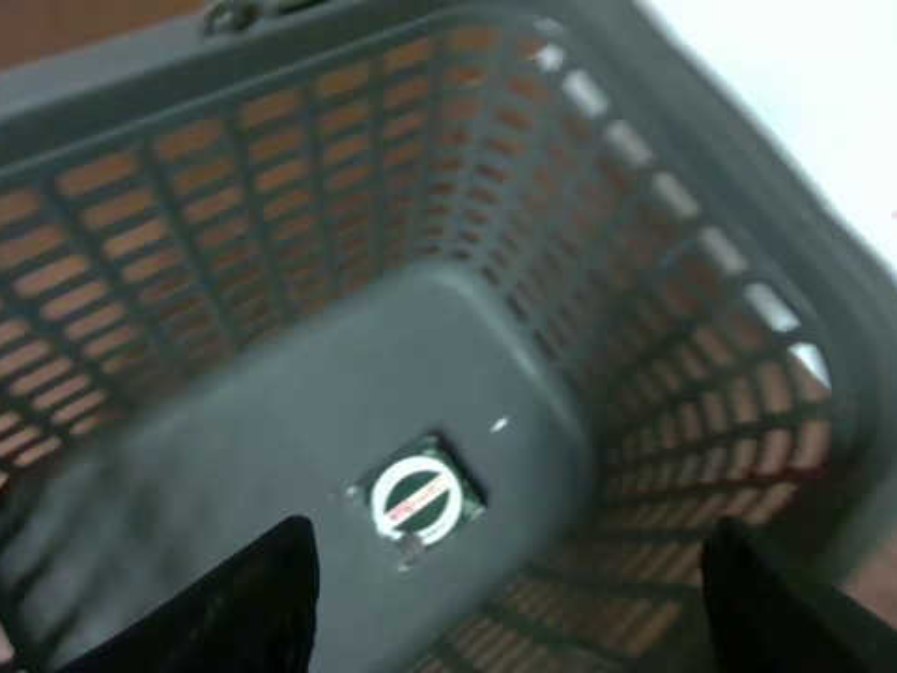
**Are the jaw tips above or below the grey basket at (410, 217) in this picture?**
Below

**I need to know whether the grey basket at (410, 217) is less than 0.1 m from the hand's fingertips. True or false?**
False

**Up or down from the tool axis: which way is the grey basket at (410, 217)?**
Down

